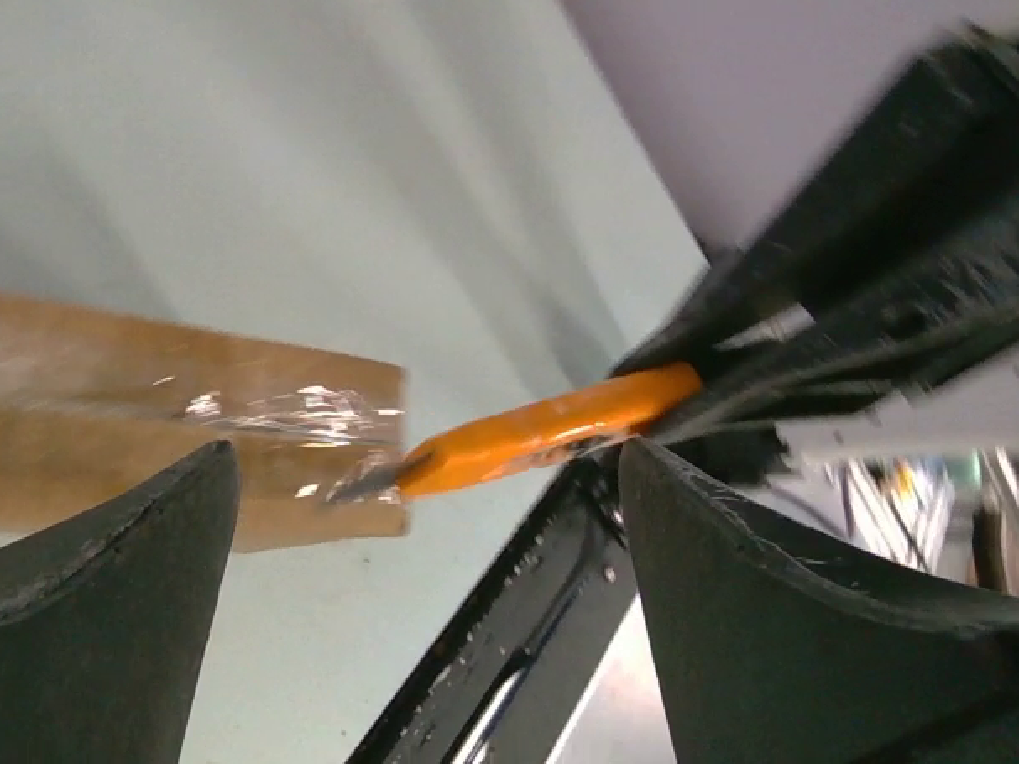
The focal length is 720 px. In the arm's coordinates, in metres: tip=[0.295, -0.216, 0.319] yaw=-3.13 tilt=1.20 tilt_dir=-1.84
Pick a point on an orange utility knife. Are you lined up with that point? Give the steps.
Orange utility knife: pixel (531, 437)
Spot straight below the gripper: (100, 499)
Error right in the picture: about 0.045 m
Error up in the picture: about 0.006 m
Picture right, in the arm's axes = (cos(yaw), sin(yaw)) = (cos(-3.13), sin(-3.13)) = (-1.000, -0.012)
Picture up, in the arm's axes = (-sin(yaw), cos(yaw)) = (0.012, -1.000)
Move = error right * picture right + error up * picture up = 0.045 * (-1.000, -0.012) + 0.006 * (0.012, -1.000) = (-0.045, -0.007) m
Goal = tip + move = (0.295, -0.216) + (-0.045, -0.007) = (0.250, -0.223) m
Distance to move = sqrt((-0.045)^2 + (-0.007)^2) = 0.046 m
Lined up (within 0.02 m)? 0.046 >= 0.02, so no
